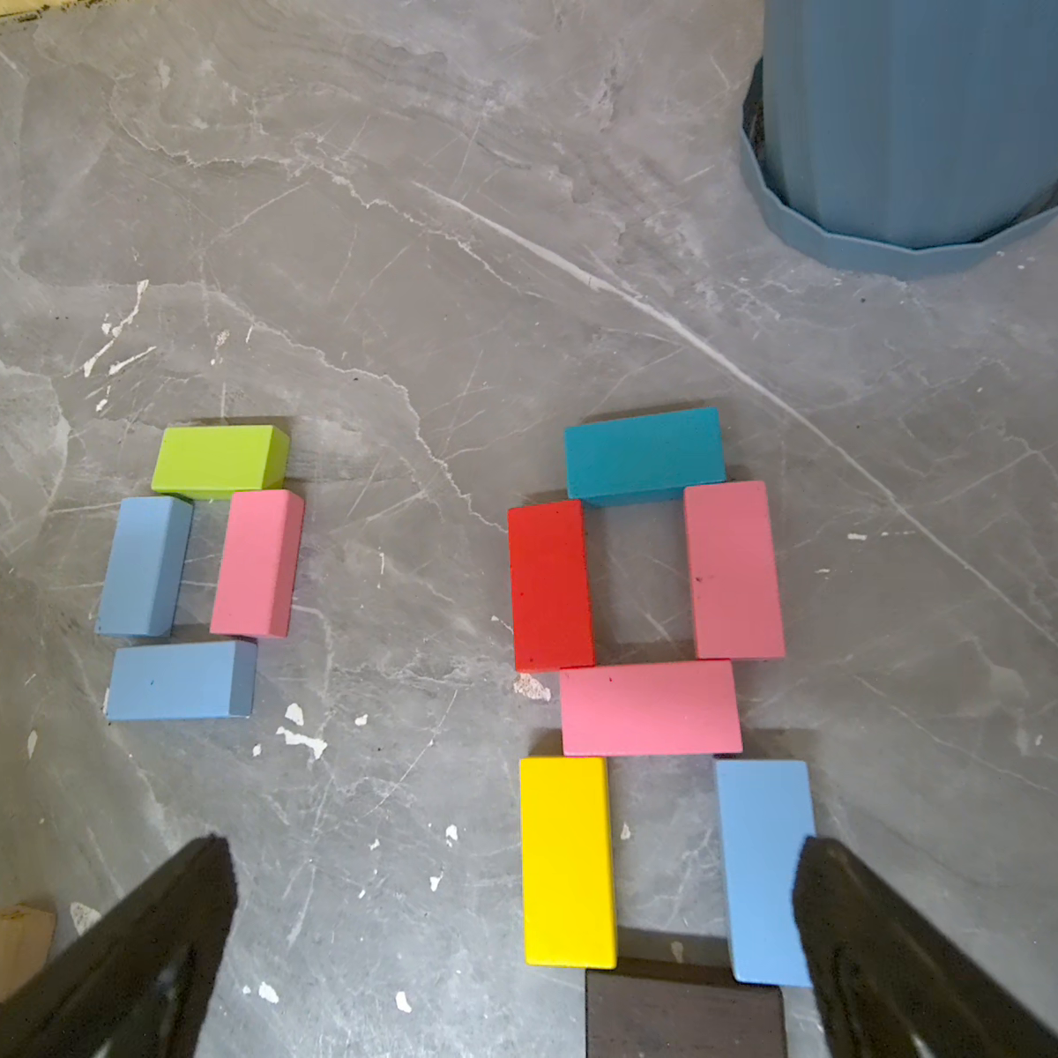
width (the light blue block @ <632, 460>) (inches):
1.3
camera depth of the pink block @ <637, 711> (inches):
8.2
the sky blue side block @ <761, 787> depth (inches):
7.6
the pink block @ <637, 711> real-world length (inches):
2.3
